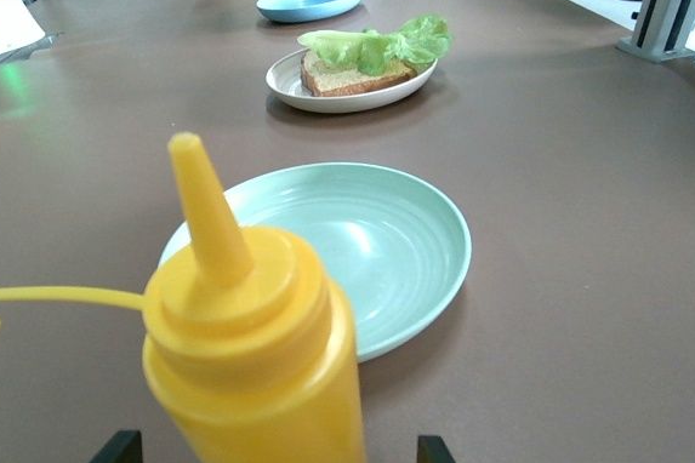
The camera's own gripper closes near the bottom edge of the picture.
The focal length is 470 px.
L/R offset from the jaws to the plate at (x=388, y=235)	0.06 metres right
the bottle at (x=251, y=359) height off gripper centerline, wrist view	0.05 metres up
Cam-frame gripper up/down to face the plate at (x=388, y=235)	Up
